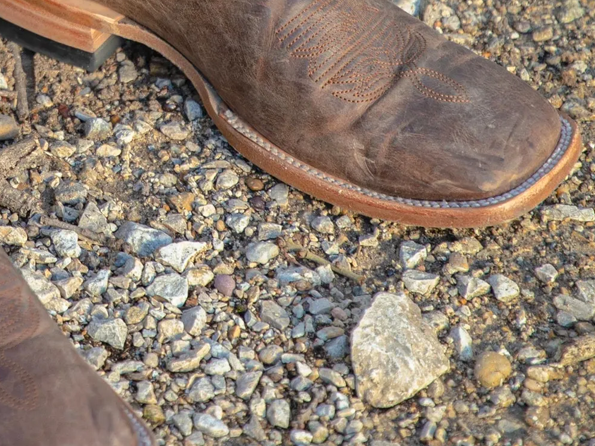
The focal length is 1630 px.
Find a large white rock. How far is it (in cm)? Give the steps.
Pixel: (395, 351)
Endpoints: (394, 293), (394, 405)
Size in the image = 405 - 293 = 112 px
Actual size ≈ 4.4 cm
Distance from the camera = focal length × actual size / size in the image = 1630 × 4.4 / 112 = 64.0 cm
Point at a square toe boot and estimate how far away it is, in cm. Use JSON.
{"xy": [257, 43], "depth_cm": 68.7}
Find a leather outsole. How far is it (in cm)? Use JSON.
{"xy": [104, 26], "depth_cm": 72.7}
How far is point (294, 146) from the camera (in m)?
0.69
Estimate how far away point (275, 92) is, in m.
0.69
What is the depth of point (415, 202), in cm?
67.8
